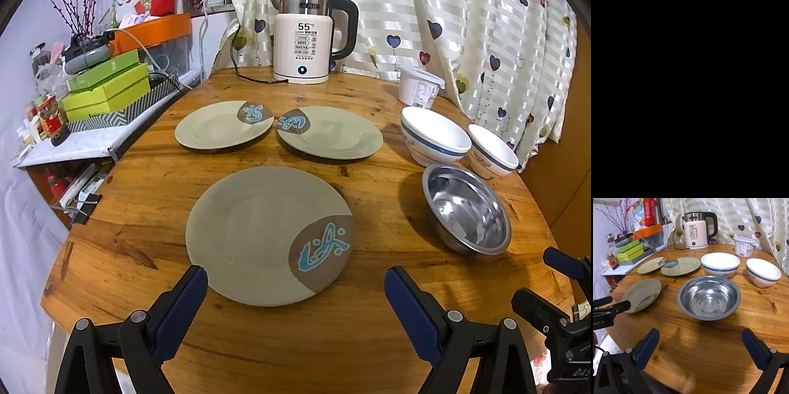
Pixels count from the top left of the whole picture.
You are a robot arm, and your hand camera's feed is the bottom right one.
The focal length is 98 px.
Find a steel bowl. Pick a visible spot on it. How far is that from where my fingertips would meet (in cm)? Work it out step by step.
Where the fingertips would meet: pixel (700, 327), depth ≈ 12.9 cm
Steel bowl: pixel (708, 296), depth ≈ 23.7 cm
Forward = object depth − fingertip depth = 23.7 − 12.9 = 10.8 cm
Right of the fingertips ≈ 1.9 cm
Down from the fingertips ≈ -4.7 cm
Distance = √(forward² + right² + down²) = √(10.8² + 1.9² + (-4.7)²) = 11.9 cm
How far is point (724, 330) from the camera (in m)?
0.178
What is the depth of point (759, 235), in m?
0.476
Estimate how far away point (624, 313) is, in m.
0.228
